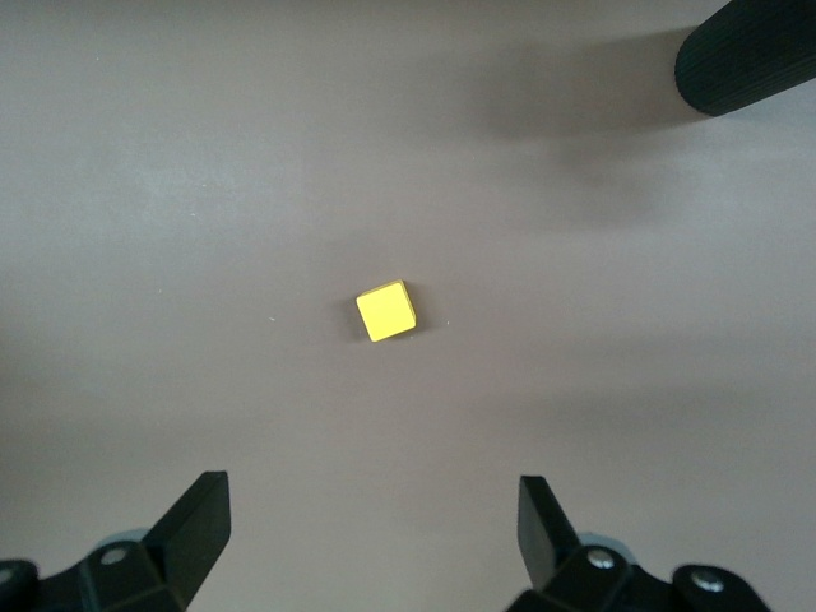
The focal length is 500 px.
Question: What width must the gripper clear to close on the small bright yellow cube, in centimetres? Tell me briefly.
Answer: The real width of the small bright yellow cube is roughly 5.0 cm.

